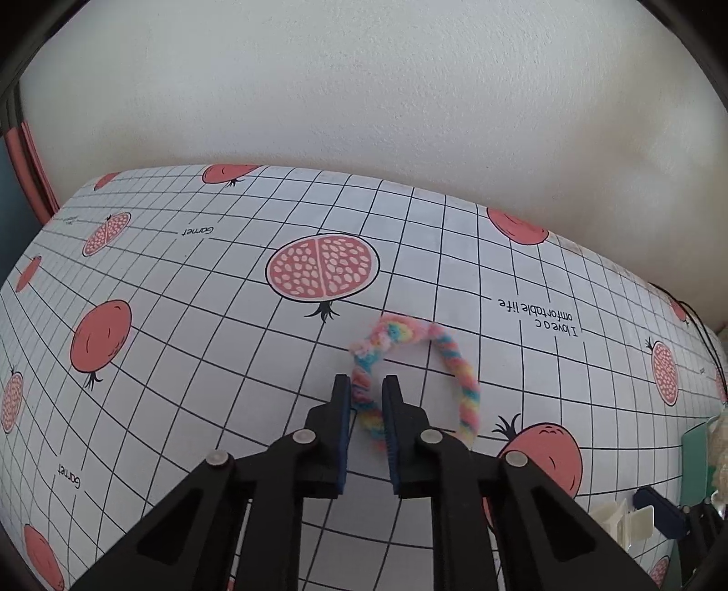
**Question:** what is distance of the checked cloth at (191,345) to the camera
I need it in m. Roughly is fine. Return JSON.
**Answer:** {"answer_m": 0.13}

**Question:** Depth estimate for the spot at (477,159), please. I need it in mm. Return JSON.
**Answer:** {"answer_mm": 238}

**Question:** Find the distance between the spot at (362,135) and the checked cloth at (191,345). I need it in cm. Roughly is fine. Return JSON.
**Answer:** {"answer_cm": 25}

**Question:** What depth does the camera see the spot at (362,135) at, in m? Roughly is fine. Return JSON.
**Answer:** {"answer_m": 0.25}

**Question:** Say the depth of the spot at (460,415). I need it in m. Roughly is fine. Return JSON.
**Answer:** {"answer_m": 0.12}

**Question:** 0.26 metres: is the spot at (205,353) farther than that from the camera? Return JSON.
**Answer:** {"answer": false}

